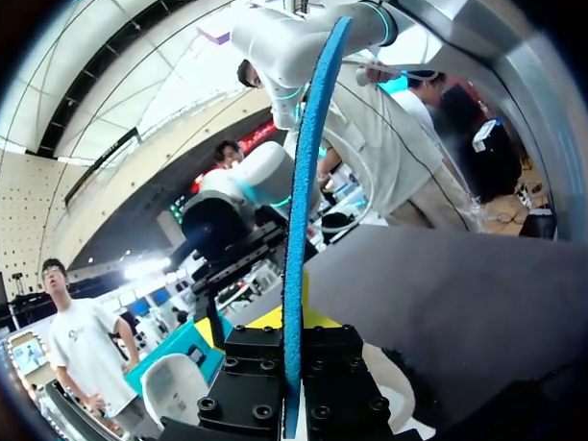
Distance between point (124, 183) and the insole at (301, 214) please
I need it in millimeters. 6649
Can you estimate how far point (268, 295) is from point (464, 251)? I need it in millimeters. 812
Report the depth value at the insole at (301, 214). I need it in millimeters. 67
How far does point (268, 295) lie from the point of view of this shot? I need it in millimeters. 879
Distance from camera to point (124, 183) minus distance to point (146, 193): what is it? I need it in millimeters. -668
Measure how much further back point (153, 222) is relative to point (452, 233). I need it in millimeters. 5317
